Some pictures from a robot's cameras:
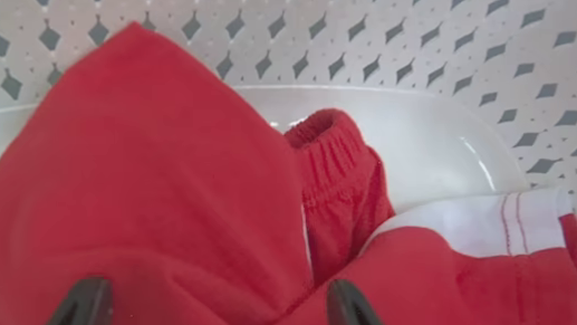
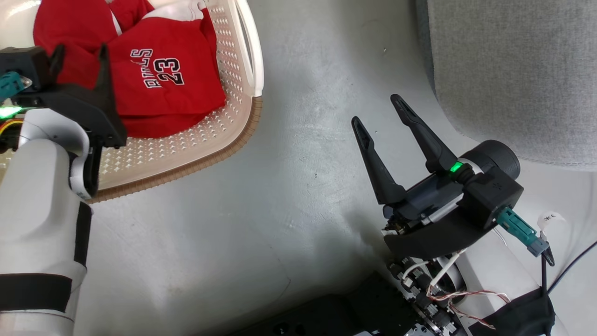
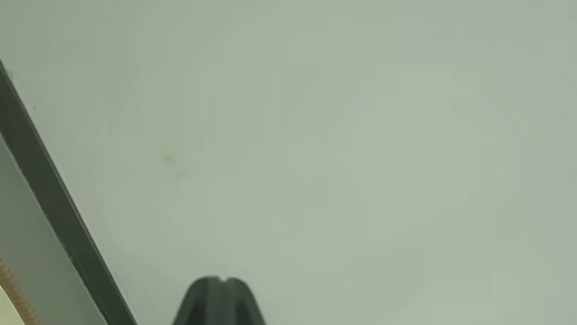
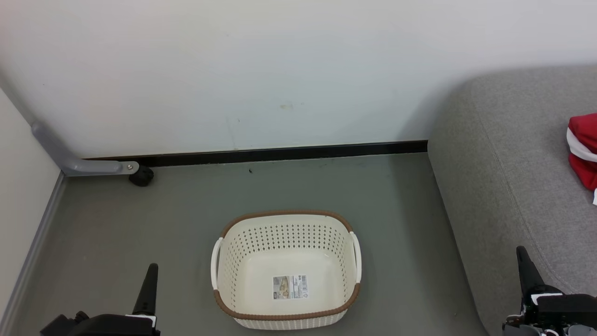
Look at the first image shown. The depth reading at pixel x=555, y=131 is 19 cm.
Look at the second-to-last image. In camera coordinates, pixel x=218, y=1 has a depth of 59 cm.
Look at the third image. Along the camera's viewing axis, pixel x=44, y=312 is 65 cm out.
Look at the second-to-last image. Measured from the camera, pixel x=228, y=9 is 59 cm away.
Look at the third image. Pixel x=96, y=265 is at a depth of 71 cm.
